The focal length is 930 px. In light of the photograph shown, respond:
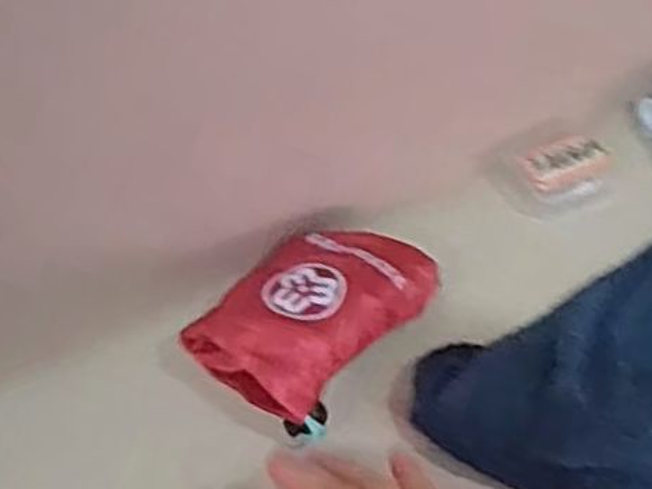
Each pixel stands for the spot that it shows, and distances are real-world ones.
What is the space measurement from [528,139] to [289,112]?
6.00 inches

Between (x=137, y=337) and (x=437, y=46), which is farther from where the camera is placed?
(x=437, y=46)

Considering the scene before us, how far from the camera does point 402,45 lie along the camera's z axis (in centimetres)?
53.9

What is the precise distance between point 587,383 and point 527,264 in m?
0.116

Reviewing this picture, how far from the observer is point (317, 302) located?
0.465 m

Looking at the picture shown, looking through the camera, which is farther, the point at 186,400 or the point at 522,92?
the point at 522,92

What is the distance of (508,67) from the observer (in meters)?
0.562

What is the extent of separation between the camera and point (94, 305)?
1.605 ft

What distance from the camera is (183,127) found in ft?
1.581

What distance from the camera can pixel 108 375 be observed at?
482mm

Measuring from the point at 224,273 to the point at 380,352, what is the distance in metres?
0.097

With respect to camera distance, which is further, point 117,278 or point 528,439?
point 117,278

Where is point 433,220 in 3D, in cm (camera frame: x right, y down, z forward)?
(6.4, -1.5, 55.6)

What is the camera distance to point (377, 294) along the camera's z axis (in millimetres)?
470

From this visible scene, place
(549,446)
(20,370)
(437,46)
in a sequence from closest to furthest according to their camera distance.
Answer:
1. (549,446)
2. (20,370)
3. (437,46)

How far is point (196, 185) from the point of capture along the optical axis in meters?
0.493

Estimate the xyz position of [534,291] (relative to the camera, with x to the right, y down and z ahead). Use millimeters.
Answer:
(121, 27, 540)

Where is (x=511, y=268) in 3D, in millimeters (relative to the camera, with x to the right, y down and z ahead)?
(109, 14, 547)

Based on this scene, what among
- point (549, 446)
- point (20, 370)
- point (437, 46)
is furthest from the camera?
point (437, 46)

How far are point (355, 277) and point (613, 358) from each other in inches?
5.23

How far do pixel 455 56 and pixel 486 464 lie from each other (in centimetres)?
24.4

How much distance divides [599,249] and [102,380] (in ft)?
0.970

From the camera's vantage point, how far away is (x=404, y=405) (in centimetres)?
46.2
